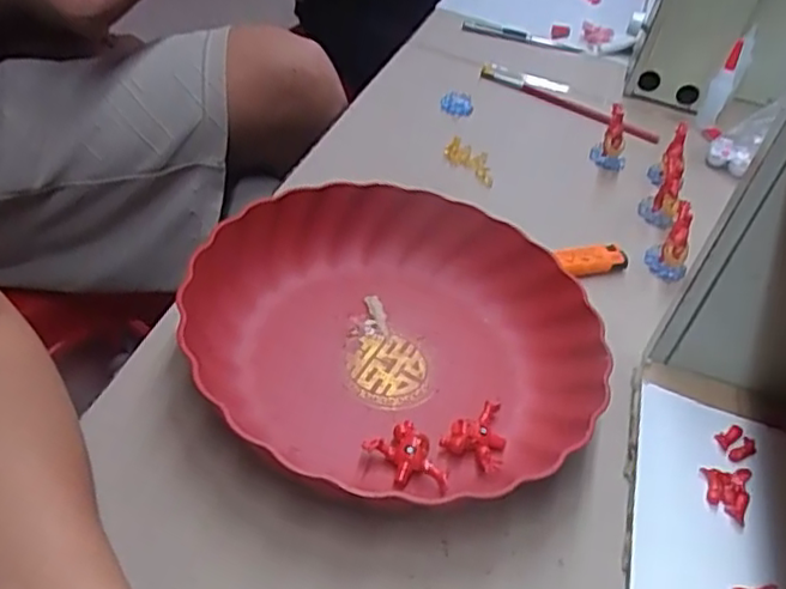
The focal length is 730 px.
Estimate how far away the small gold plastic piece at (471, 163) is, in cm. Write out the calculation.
Endpoints: (443, 148), (493, 180)
True size ≈ 5.5 cm
Size in the image = √((493 − 443)² + (180 − 148)²) = 59 px
Distance = focal length × true size / size in the image = 730 × 5.5 / 59 = 68.1 cm
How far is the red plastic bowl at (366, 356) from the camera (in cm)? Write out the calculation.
Endpoints: (178, 343), (606, 343)
True size ≈ 27.0 cm
Size in the image = 606 − 178 = 428 px
Distance = focal length × true size / size in the image = 730 × 27.0 / 428 = 46.1 cm
